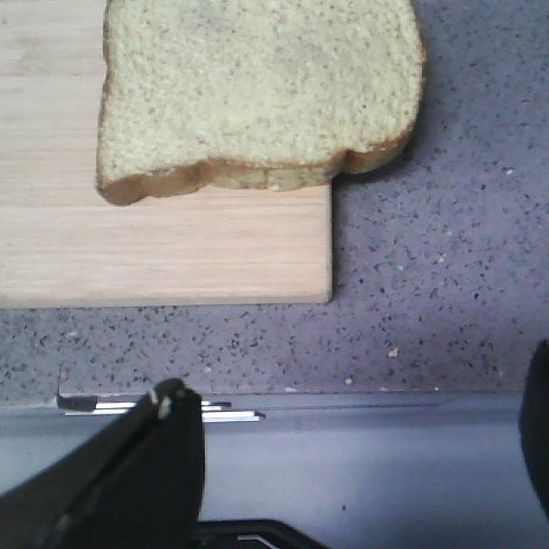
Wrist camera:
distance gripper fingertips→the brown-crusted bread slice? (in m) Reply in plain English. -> From the end effector fingertips to the brown-crusted bread slice it is 0.170 m.
